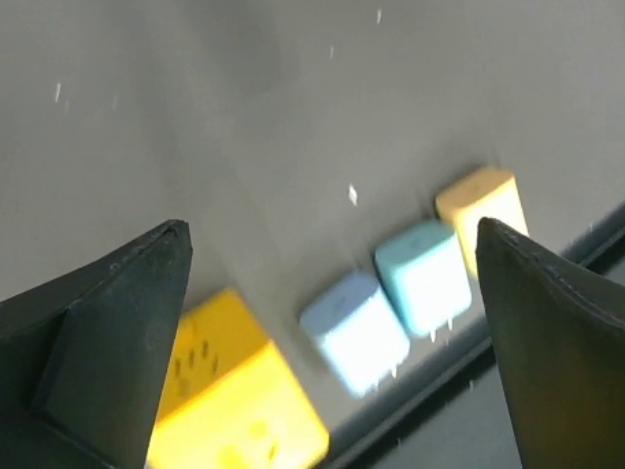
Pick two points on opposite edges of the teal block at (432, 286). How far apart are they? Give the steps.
True size ≈ 5.4 cm
Endpoints: (405, 231), (450, 321)
Apparent size = √((450 - 405)² + (321 - 231)²) = 101 px
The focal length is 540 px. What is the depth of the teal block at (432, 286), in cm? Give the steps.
Depth = focal length × true size / apparent size = 540 × 5.4 / 101 = 28.9 cm
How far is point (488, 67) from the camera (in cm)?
30.0
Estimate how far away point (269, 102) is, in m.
0.247
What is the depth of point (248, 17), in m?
0.236
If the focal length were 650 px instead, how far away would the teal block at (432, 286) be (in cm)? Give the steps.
Depth = focal length × true size / apparent size = 650 × 5.4 / 101 = 34.8 cm
